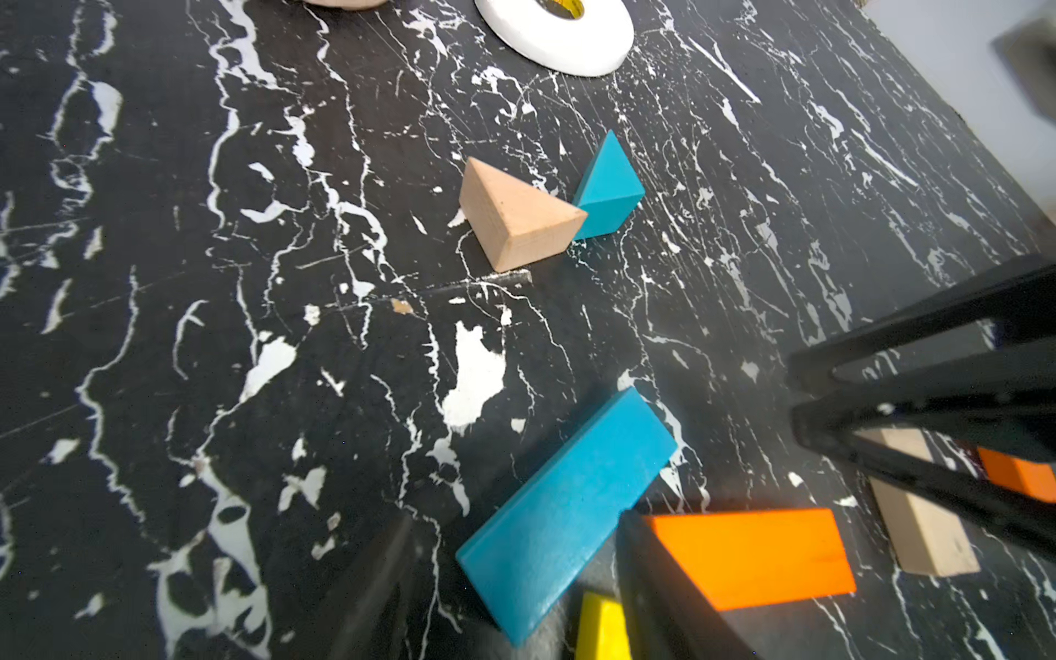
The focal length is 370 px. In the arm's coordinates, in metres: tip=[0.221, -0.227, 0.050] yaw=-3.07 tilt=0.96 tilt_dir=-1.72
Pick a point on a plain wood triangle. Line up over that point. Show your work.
Plain wood triangle: at (529, 209)
Going straight down, the gripper lands at: (491, 526)
Offset right in the picture ≈ 0.009 m
Offset up in the picture ≈ 0.111 m
Picture right, in the arm's axes = (cos(yaw), sin(yaw)) = (cos(-3.07), sin(-3.07)) = (-0.997, -0.072)
Picture up, in the arm's axes = (-sin(yaw), cos(yaw)) = (0.072, -0.997)
Move = offset right · picture right + offset up · picture up = 0.009 · (-0.997, -0.072) + 0.111 · (0.072, -0.997) = (-0.001, -0.111) m
New position = tip + move = (0.221, -0.227) + (-0.001, -0.111) = (0.220, -0.338) m
Length of the move = √((-0.001)² + (-0.111)²) = 0.111 m
Lined up to begin with (within 0.02 m)? 0.111 ≥ 0.02, so no
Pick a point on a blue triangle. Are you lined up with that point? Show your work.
Blue triangle: at (610, 191)
Going straight down, the gripper lands at: (491, 526)
Offset right in the picture ≈ 0.048 m
Offset up in the picture ≈ 0.130 m
Picture right, in the arm's axes = (cos(yaw), sin(yaw)) = (cos(-3.07), sin(-3.07)) = (-0.997, -0.072)
Picture up, in the arm's axes = (-sin(yaw), cos(yaw)) = (0.072, -0.997)
Move = offset right · picture right + offset up · picture up = 0.048 · (-0.997, -0.072) + 0.130 · (0.072, -0.997) = (-0.038, -0.133) m
New position = tip + move = (0.221, -0.227) + (-0.038, -0.133) = (0.183, -0.360) m
Length of the move = √((-0.038)² + (-0.133)²) = 0.138 m
Lined up (within 0.02 m)? 0.138 ≥ 0.02, so no
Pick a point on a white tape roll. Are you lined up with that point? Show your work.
White tape roll: at (581, 47)
Going straight down, the gripper lands at: (491, 526)
Offset right in the picture ≈ 0.053 m
Offset up in the picture ≈ 0.265 m
Picture right, in the arm's axes = (cos(yaw), sin(yaw)) = (cos(-3.07), sin(-3.07)) = (-0.997, -0.072)
Picture up, in the arm's axes = (-sin(yaw), cos(yaw)) = (0.072, -0.997)
Move = offset right · picture right + offset up · picture up = 0.053 · (-0.997, -0.072) + 0.265 · (0.072, -0.997) = (-0.034, -0.268) m
New position = tip + move = (0.221, -0.227) + (-0.034, -0.268) = (0.187, -0.495) m
Length of the move = √((-0.034)² + (-0.268)²) = 0.270 m
Lined up (within 0.02 m)? 0.270 ≥ 0.02, so no
